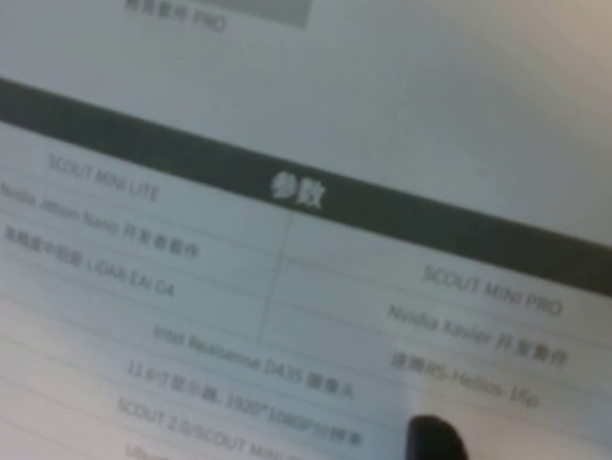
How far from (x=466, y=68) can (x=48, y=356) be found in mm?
94

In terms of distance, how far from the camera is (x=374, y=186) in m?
0.13

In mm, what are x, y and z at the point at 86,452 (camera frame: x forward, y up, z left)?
(144, -43, 43)

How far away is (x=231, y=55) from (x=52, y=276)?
0.179 ft

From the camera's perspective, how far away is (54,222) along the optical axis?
0.14m

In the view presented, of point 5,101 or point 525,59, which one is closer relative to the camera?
point 525,59

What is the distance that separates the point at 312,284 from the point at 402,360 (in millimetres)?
20

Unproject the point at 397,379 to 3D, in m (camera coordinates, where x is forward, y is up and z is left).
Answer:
(0.127, -0.026, -0.016)

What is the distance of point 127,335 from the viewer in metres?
0.14

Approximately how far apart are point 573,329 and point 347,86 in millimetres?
54

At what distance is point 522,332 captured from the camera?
0.12 meters

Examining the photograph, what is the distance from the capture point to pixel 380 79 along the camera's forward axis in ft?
0.41

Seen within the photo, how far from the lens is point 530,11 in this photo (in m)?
0.12

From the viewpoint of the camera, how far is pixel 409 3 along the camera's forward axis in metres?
0.12

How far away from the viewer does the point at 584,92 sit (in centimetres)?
11.7

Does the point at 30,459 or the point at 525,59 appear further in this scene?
the point at 30,459

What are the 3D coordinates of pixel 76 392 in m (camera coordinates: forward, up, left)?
(0.144, -0.032, 0.045)

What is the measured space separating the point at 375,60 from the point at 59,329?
7.8cm

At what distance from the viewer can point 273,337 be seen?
0.433 ft
